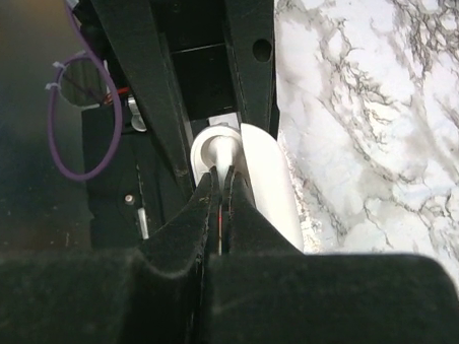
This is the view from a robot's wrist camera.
I need to know whether the marble is less than 30 inches from the hand's fingertips. True or false?
true

